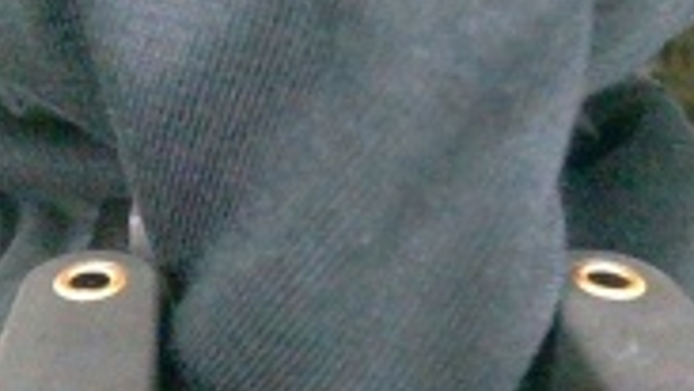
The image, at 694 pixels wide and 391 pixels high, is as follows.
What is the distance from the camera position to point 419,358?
0.239 ft

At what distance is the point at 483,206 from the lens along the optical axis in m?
0.07

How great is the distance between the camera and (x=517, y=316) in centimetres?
7.4

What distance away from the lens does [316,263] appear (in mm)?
71

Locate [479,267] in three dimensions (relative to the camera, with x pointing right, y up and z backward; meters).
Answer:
(0.011, -0.006, -0.073)

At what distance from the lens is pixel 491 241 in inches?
2.86

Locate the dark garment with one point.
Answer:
(305, 51)

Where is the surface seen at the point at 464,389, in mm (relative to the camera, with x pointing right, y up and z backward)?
(10, -17, -73)

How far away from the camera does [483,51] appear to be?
69 millimetres

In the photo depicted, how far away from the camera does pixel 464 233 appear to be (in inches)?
2.85

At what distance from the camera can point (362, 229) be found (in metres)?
0.07
